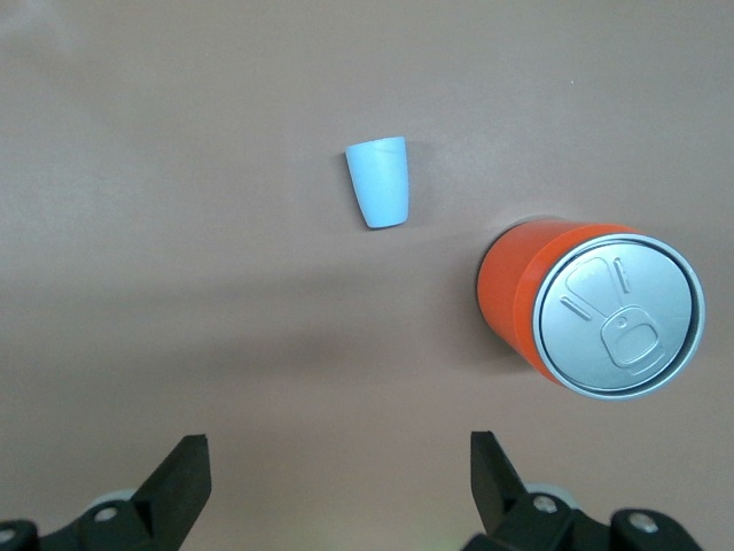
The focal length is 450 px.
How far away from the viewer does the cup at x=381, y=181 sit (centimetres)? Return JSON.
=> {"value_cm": 54.5}
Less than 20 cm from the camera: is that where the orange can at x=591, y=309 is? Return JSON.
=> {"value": false}
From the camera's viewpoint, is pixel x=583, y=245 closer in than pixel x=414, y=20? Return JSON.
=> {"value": true}
